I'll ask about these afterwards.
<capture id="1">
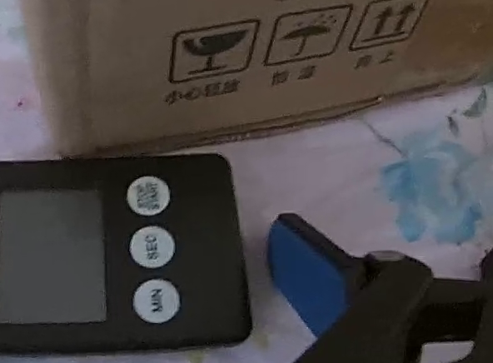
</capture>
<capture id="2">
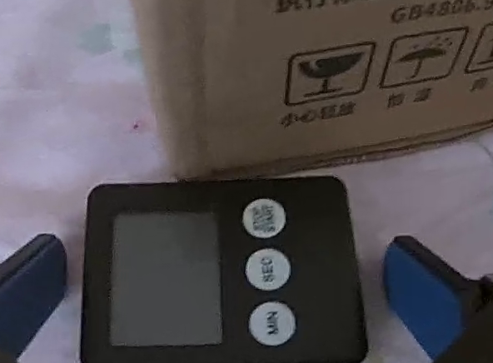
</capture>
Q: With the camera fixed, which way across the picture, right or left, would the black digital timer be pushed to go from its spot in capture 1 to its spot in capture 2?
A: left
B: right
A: B
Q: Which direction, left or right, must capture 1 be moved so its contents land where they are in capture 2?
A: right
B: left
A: A
